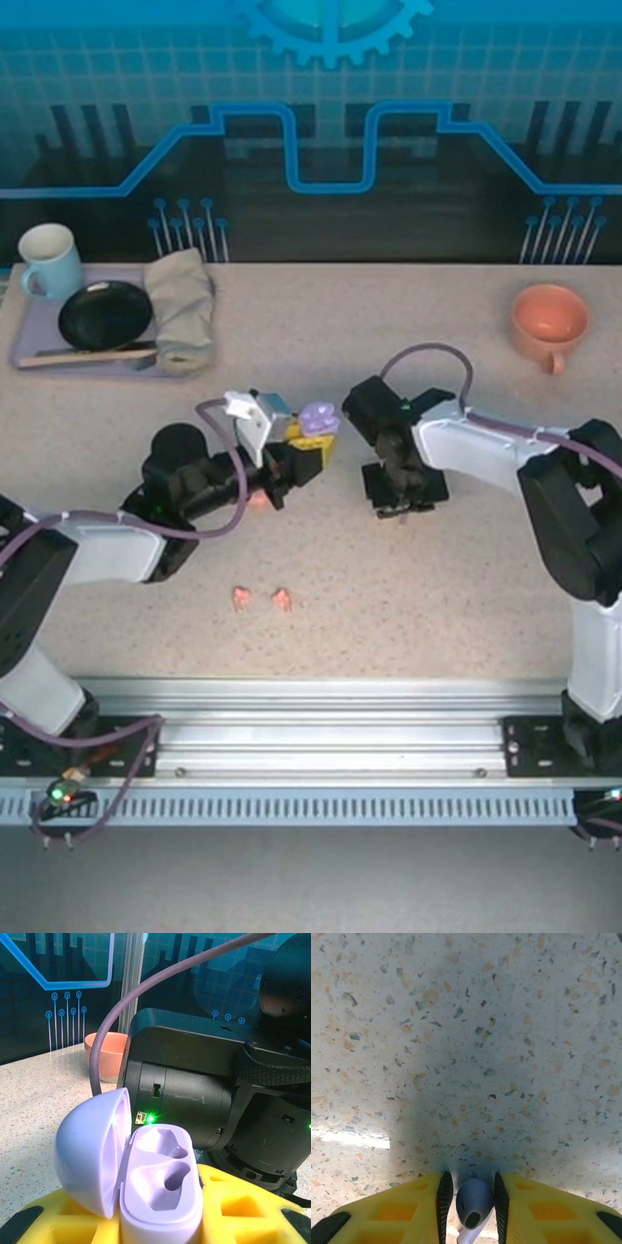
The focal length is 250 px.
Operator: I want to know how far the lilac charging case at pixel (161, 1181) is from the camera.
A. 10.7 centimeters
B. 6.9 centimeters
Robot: B
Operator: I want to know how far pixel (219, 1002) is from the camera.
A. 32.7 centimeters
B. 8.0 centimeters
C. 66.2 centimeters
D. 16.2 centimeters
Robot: C
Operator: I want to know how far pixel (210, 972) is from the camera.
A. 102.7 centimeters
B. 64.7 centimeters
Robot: B
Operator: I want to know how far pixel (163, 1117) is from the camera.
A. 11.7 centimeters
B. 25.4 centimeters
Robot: A
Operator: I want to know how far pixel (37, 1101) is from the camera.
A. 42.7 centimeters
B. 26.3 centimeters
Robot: A
